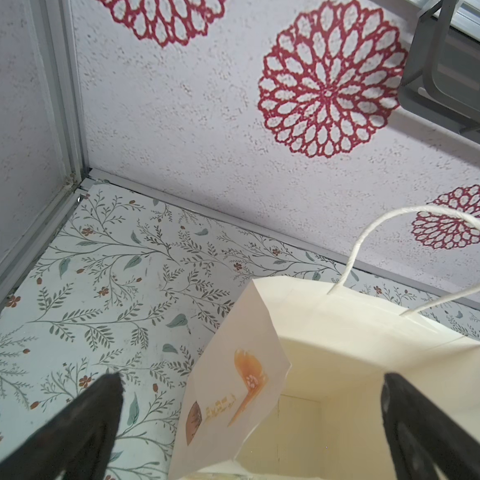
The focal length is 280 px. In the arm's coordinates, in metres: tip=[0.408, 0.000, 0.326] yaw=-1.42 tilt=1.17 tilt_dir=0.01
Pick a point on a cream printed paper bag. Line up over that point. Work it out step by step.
Cream printed paper bag: at (316, 390)
Spot straight below the gripper: (164, 451)
Error right in the image ≈ 0.188 m
Error up in the image ≈ 0.061 m
Image right, in the arm's axes = (cos(yaw), sin(yaw)) = (cos(-1.42), sin(-1.42)) = (0.150, -0.989)
Image up, in the arm's axes = (-sin(yaw), cos(yaw)) = (0.989, 0.150)
Move = error right × image right + error up × image up = 0.188 × (0.150, -0.989) + 0.061 × (0.989, 0.150) = (0.089, -0.177) m
Goal = tip + move = (0.408, 0.000) + (0.089, -0.177) = (0.497, -0.177) m
Distance to move = √(0.089² + (-0.177)²) = 0.198 m
Already lined up (within 0.02 m)? 0.198 ≥ 0.02, so no
